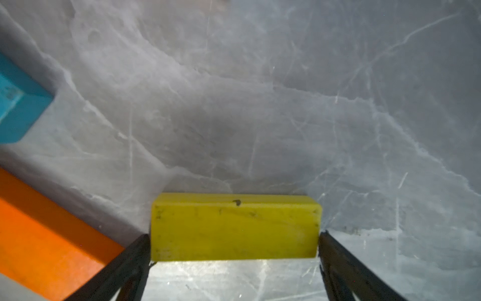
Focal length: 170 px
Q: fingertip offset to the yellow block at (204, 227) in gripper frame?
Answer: 0.016m left, then 0.016m up, then 0.004m back.
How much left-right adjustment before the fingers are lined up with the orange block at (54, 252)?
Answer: 0.090m left.
